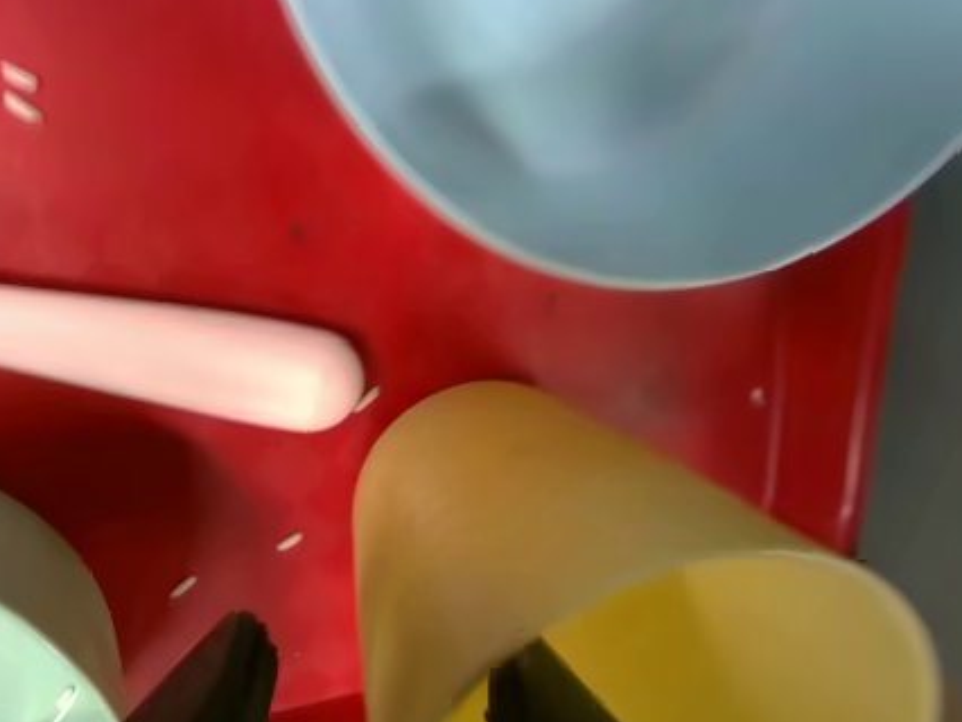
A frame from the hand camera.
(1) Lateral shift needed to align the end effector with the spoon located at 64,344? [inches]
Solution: 2.3 inches left
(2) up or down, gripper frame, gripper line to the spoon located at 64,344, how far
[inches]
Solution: 0.8 inches up
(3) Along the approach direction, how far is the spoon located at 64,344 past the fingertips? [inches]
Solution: 2.1 inches
